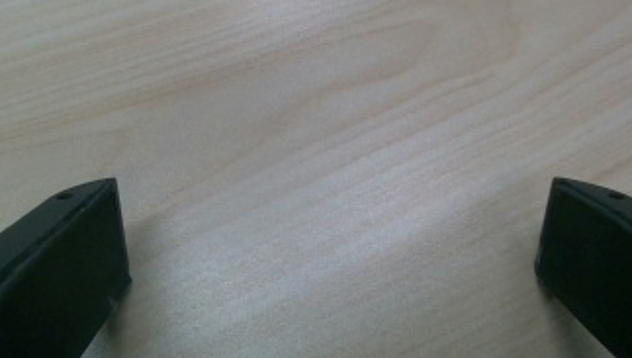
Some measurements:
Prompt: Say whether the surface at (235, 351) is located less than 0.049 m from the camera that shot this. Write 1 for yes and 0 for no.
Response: 0

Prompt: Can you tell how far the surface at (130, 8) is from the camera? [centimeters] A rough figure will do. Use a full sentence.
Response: The surface at (130, 8) appears at a camera distance of 17 cm.

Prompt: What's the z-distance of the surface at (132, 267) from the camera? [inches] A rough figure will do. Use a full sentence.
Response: The camera is separated from the surface at (132, 267) by 5 in.

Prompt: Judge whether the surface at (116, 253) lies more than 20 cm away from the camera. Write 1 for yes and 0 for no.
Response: 0

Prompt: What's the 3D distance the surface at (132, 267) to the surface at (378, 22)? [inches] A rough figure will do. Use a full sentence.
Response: A straight line from the surface at (132, 267) to the surface at (378, 22) would be 5 in long.

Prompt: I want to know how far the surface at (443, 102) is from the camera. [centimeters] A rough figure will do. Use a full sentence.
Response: The distance from the camera to the surface at (443, 102) is 16 cm.

